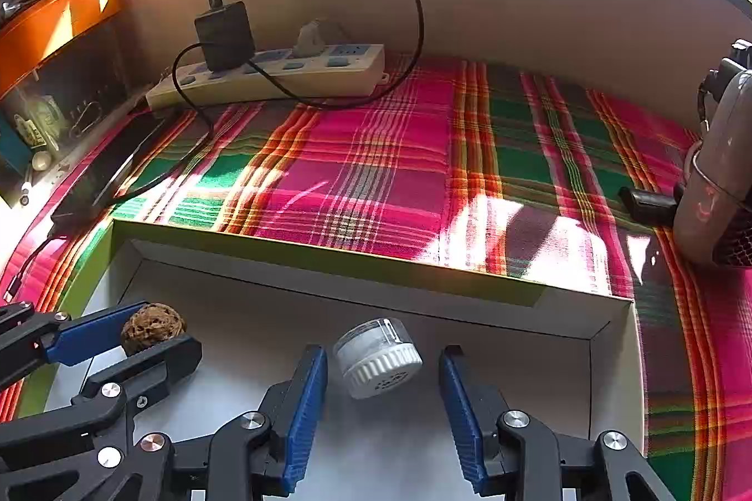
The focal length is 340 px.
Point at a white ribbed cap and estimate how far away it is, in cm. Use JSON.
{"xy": [376, 366], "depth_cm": 10.3}
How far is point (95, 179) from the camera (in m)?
0.206
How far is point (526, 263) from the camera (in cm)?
15.6
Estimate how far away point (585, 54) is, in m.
0.264
